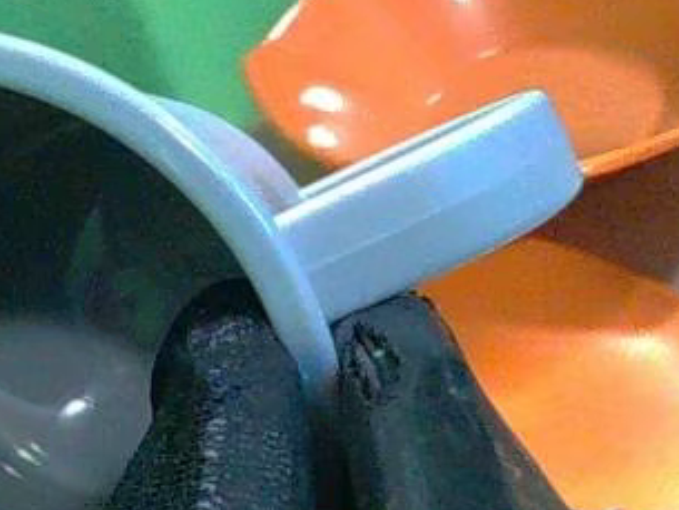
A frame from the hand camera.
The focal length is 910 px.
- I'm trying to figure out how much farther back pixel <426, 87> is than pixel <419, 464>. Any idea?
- Approximately 33.3 cm.
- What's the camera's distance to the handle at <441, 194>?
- Approximately 8.9 cm.
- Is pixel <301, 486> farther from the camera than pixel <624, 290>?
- No.
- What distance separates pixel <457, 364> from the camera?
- Approximately 7.8 cm.
